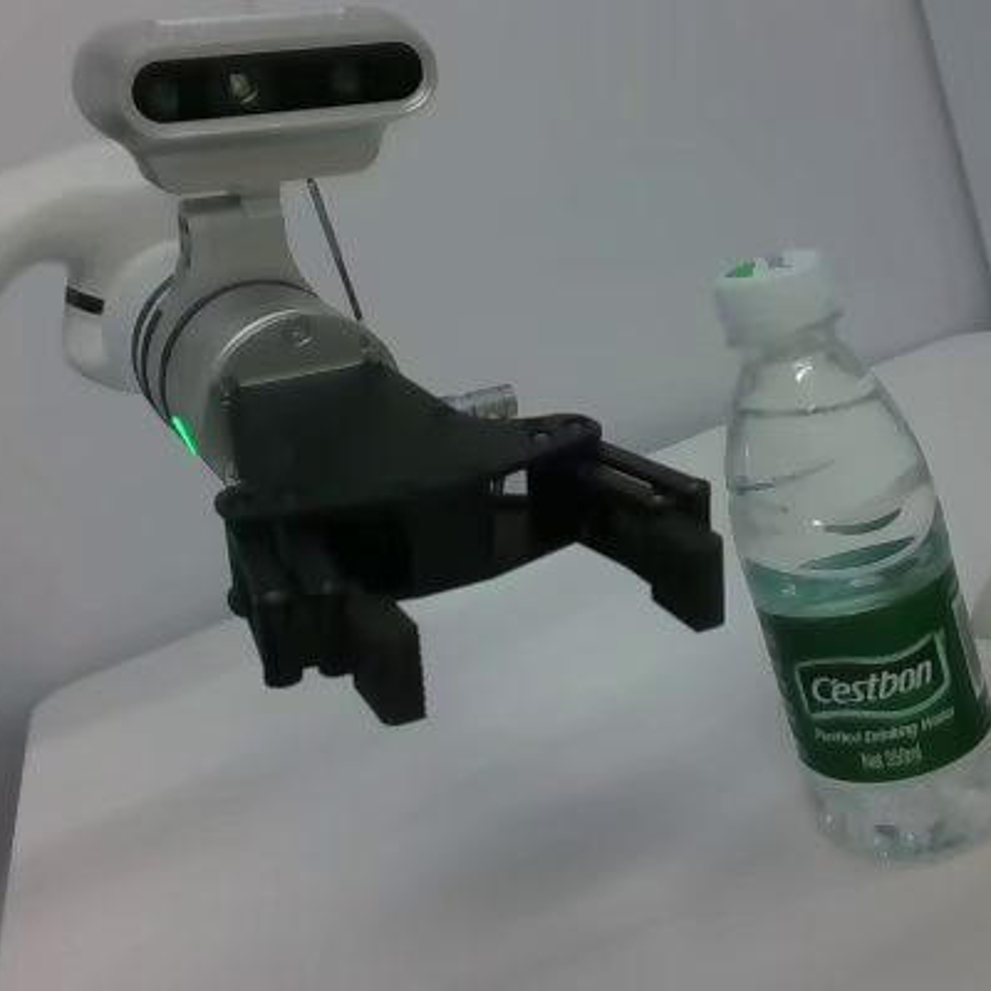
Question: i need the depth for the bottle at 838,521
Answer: 412 millimeters

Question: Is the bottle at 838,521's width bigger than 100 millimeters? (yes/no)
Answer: no

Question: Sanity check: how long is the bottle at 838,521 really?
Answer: 177 millimeters

